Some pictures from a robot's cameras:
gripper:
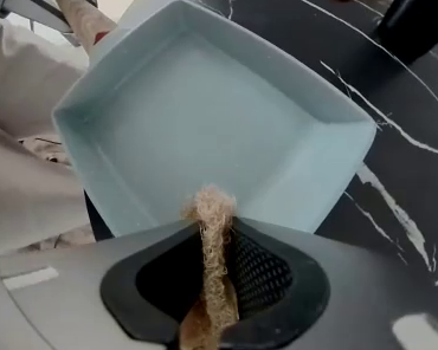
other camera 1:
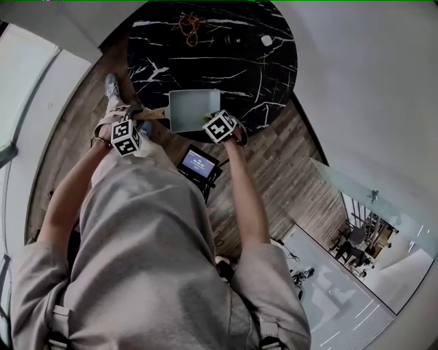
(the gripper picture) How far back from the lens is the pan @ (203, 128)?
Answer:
13.9 cm.
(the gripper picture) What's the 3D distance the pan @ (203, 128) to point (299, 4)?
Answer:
19.6 cm.
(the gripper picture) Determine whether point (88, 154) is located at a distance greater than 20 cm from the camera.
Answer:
No.
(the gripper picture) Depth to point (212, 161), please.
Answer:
13.8 cm.
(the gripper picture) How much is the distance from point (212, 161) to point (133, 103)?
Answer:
9.0 cm.
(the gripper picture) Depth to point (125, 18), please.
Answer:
16.0 cm.
